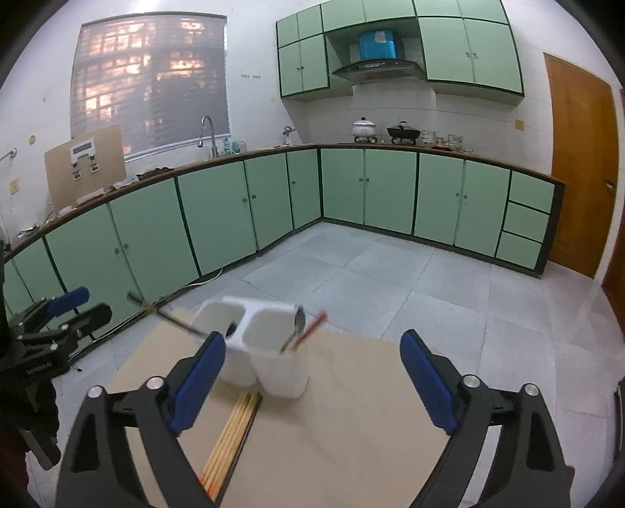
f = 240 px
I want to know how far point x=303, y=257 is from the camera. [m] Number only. 1.781
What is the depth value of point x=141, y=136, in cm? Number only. 125.7
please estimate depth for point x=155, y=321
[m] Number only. 1.184
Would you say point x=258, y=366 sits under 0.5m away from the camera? yes
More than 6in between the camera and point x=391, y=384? yes
